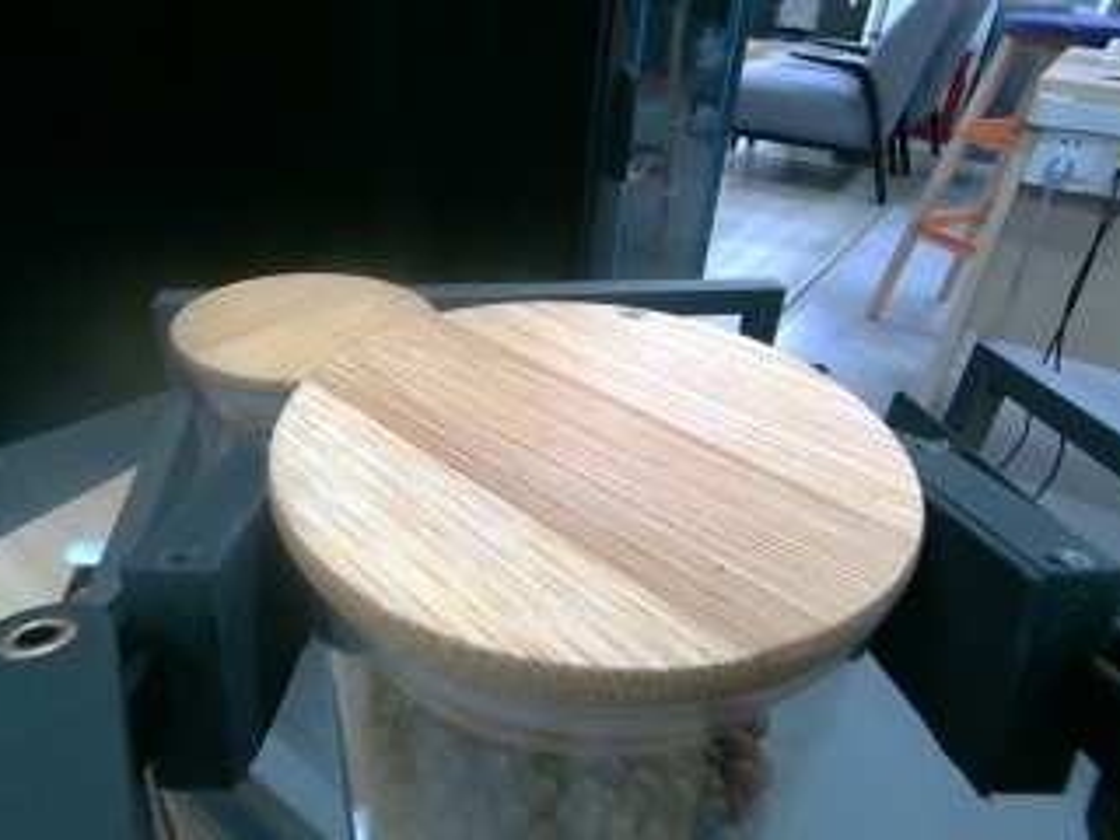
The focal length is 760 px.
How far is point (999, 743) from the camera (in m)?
0.07
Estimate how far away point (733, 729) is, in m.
0.06
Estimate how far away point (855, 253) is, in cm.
282.7
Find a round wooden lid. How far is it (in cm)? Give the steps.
Pixel: (600, 502)
Endpoints: (272, 477), (917, 533)
Size in the image = sqrt((917 - 272)^2 + (533 - 477)^2) = 647 px
True size ≈ 6.1 cm
Distance = focal length * true size / size in the image = 760 * 6.1 / 647 = 7.2 cm
